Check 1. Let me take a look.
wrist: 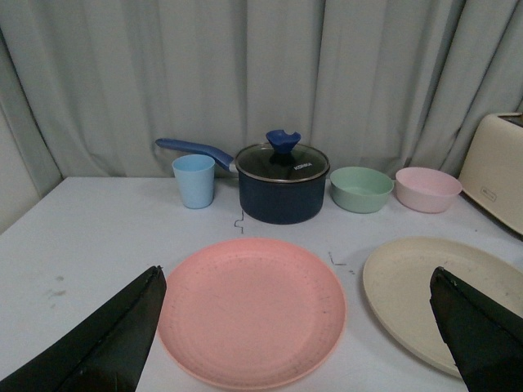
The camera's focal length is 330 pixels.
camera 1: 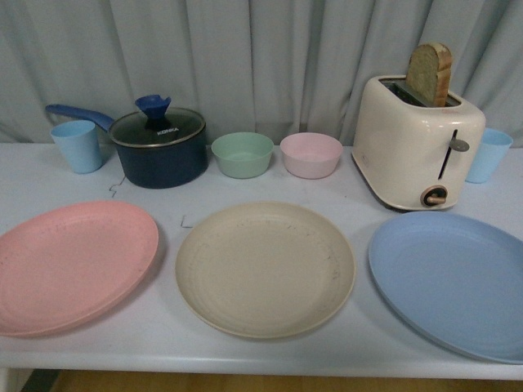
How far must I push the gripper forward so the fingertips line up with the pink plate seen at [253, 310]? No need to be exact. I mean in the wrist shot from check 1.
0.21 m
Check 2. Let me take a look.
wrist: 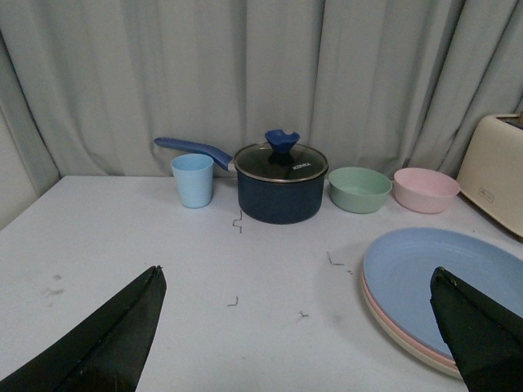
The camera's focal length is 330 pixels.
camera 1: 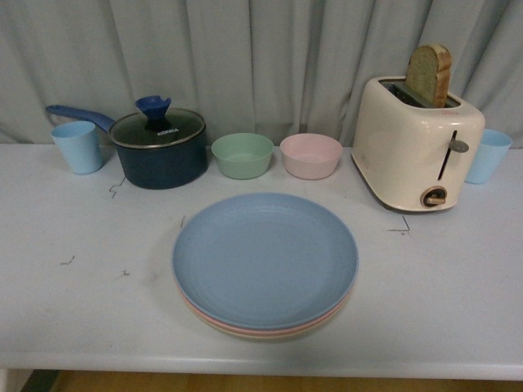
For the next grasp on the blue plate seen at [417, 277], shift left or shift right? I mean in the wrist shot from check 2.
right
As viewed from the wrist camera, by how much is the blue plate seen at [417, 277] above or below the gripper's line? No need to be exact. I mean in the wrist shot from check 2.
down: 0.25 m
